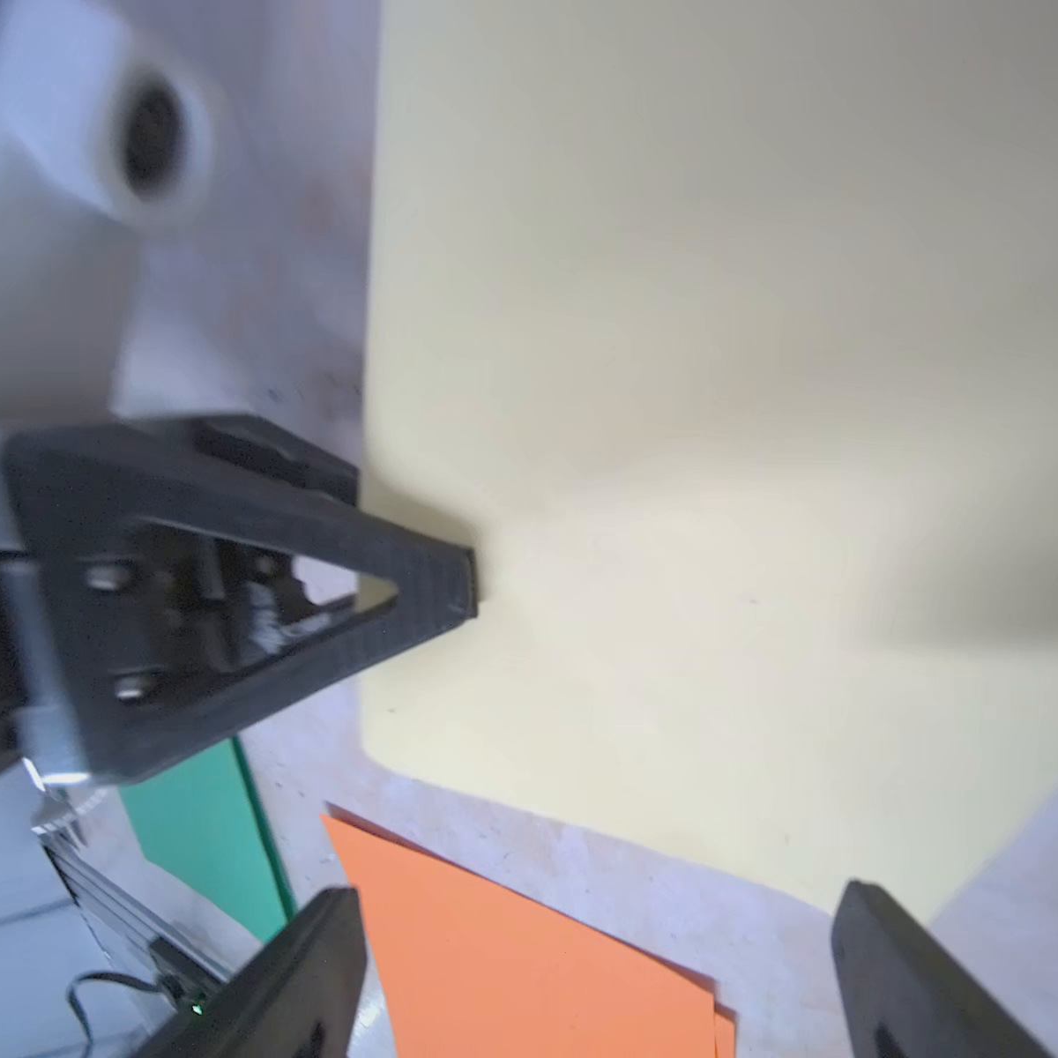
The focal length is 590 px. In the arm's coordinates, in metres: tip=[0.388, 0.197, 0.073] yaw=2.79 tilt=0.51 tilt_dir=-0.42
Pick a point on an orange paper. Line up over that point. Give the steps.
Orange paper: at (501, 979)
Where the gripper would land: (728, 690)
Gap right in the image ~ -0.086 m
Gap up in the image ~ -0.174 m
Image right, in the arm's axes = (cos(yaw), sin(yaw)) = (cos(2.79), sin(2.79)) = (-0.939, 0.344)
Image up, in the arm's axes = (-sin(yaw), cos(yaw)) = (-0.344, -0.939)
Move = gap right * image right + gap up * image up = -0.086 * (-0.939, 0.344) + (-0.174) * (-0.344, -0.939) = (0.141, 0.134) m
Goal = tip + move = (0.388, 0.197) + (0.141, 0.134) = (0.529, 0.331) m
Length of the move = sqrt(0.141**2 + 0.134**2) = 0.195 m
Lined up to begin with (within 0.02 m)? 0.195 >= 0.02, so no
